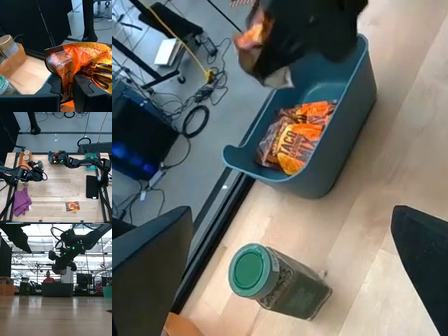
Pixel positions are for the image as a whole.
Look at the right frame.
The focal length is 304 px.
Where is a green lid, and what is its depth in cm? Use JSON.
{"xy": [269, 279], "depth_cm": 24.2}
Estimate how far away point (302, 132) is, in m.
0.399
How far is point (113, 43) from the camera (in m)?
2.712
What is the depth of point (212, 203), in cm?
186.1
